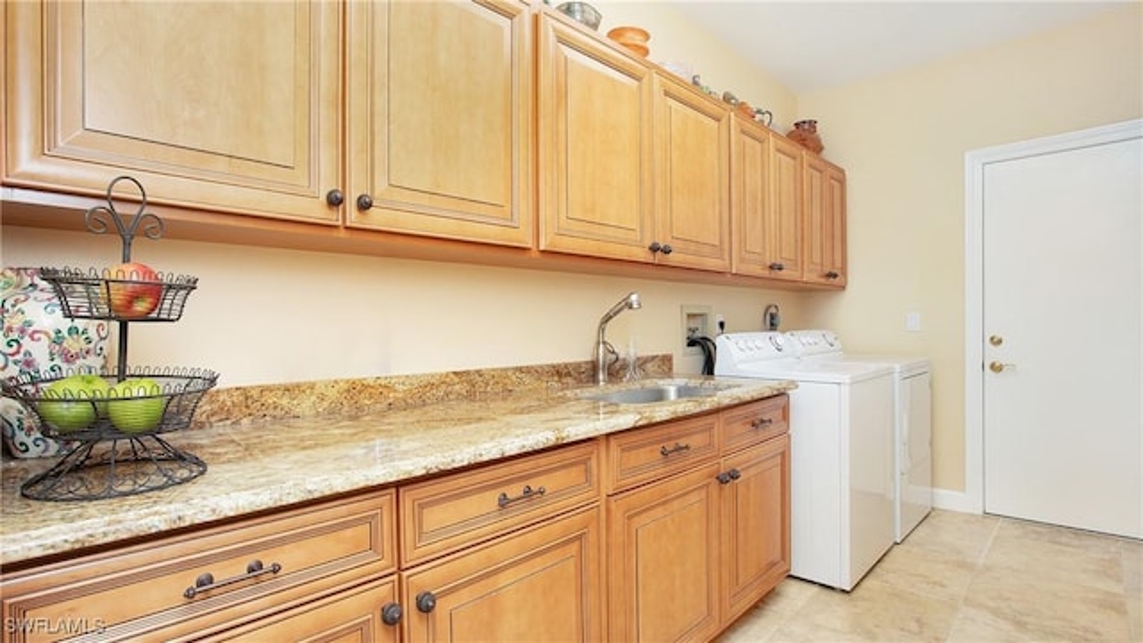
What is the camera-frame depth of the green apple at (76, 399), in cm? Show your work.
Opposite edges: (40, 395), (106, 395)
Physical size parallel to the image plane ~ 9.3 cm
Size in the image = 106 - 40 = 66 px
Focal length ~ 550 px
Distance from the camera = focal length * physical size / size in the image = 550 * 9.3 / 66 = 77.5 cm
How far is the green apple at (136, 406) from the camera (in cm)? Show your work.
Opposite edges: (106, 403), (167, 403)
Physical size parallel to the image plane ~ 8.9 cm
Size in the image = 167 - 106 = 61 px
Distance from the camera = focal length * physical size / size in the image = 550 * 8.9 / 61 = 80.2 cm
